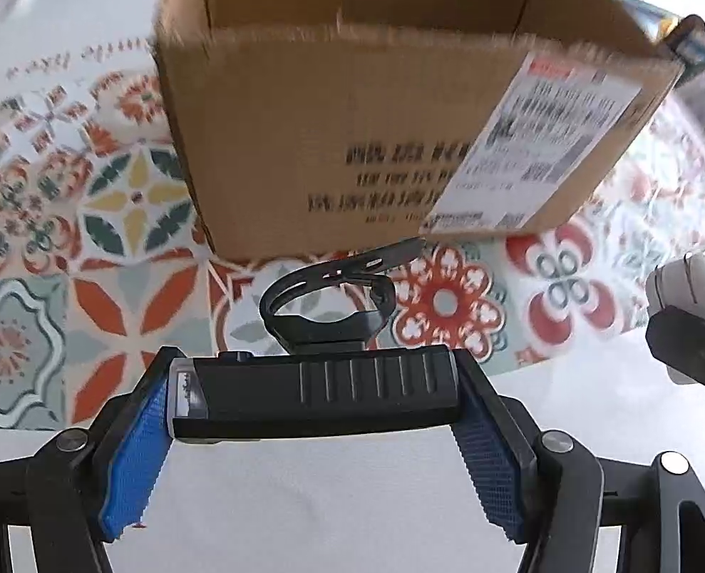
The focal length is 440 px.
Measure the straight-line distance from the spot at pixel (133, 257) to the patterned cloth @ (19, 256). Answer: 90 mm
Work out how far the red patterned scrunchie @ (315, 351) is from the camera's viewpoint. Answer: This photo doesn't show any red patterned scrunchie.
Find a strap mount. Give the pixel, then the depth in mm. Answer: (318, 385), 104 mm
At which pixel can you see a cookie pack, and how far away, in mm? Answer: There isn't a cookie pack in this view.
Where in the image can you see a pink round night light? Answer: This photo doesn't show any pink round night light.
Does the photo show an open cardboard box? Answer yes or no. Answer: yes
